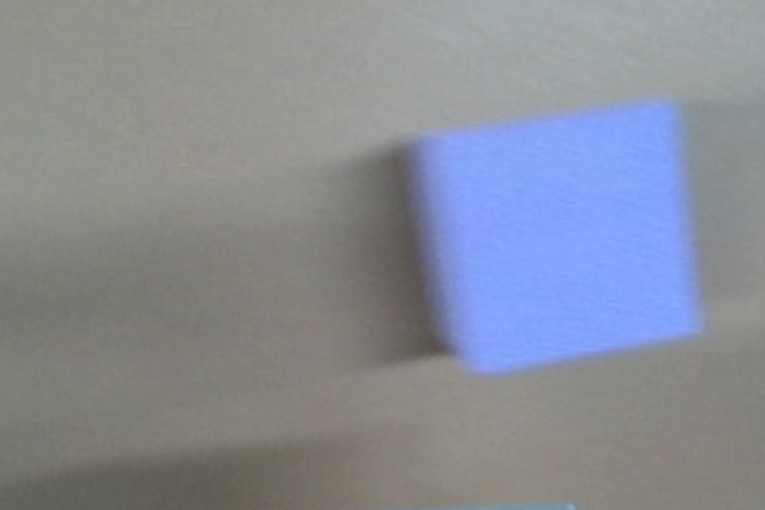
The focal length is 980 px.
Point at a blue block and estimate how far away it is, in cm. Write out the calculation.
Location: (556, 236)
Opposite edges: (540, 120), (575, 355)
Apparent size = √((575 - 540)² + (355 - 120)²) = 238 px
Physical size ≈ 5.8 cm
Depth = focal length × physical size / apparent size = 980 × 5.8 / 238 = 23.9 cm
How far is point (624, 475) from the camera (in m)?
0.323
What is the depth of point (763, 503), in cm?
33.4
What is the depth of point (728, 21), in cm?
29.2
